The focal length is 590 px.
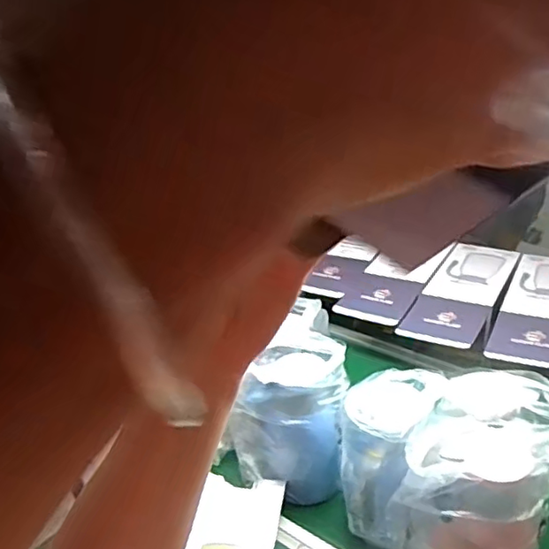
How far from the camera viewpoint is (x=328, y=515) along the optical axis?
38.20 inches

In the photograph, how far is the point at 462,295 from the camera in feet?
4.296

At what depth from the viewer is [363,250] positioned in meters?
1.478

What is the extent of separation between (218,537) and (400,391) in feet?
1.226

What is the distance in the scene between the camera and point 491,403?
82.0 cm

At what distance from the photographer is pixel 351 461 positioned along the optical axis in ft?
2.635

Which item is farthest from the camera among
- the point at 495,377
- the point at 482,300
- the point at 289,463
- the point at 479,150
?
the point at 482,300

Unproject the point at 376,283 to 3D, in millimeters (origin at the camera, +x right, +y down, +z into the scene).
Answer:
(244, 27, 1414)

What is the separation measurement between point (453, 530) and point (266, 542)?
30.2 centimetres

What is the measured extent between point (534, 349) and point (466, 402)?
353 mm

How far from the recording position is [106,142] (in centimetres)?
8.8

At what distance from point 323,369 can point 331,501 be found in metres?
0.255

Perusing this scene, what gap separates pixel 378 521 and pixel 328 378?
0.227m

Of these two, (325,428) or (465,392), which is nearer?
(465,392)

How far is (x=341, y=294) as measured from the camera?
54.10 inches

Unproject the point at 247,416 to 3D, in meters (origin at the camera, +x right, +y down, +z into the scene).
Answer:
(-0.045, 0.245, 0.983)

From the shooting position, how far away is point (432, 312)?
1.268 metres

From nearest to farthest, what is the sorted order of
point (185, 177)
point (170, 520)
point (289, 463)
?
point (185, 177)
point (170, 520)
point (289, 463)

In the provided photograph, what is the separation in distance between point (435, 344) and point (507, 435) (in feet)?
1.469

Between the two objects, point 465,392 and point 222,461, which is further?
point 222,461

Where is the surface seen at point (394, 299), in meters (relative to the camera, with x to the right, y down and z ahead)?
(0.276, 0.062, 1.344)

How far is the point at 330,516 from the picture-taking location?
0.969 m

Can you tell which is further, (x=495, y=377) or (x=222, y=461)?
(x=222, y=461)
